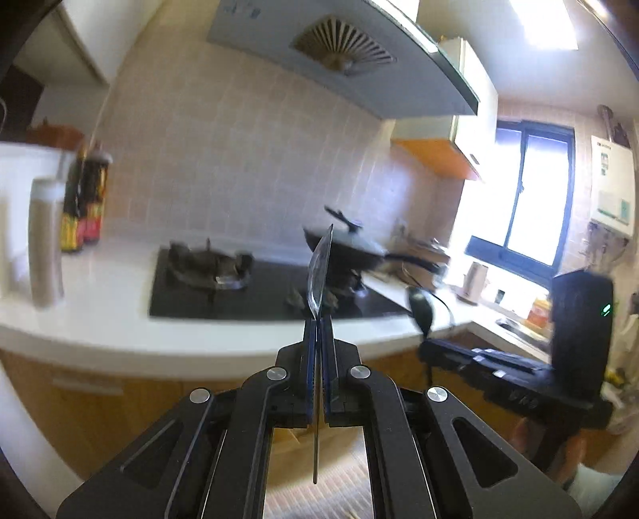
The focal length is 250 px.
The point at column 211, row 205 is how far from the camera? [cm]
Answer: Its depth is about 79.0 cm.
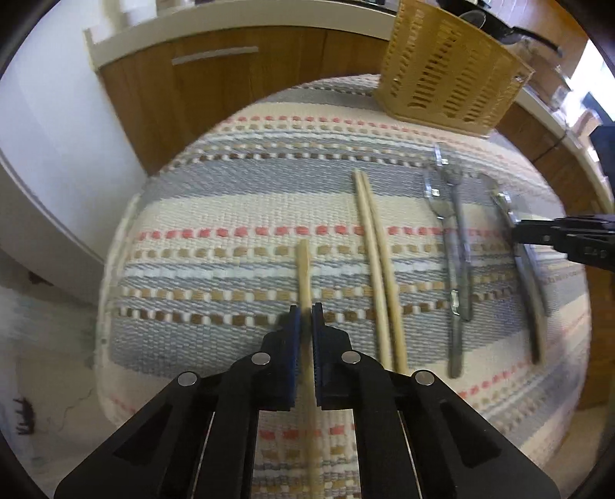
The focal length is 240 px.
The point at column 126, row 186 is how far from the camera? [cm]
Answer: Its depth is about 37.7 cm.
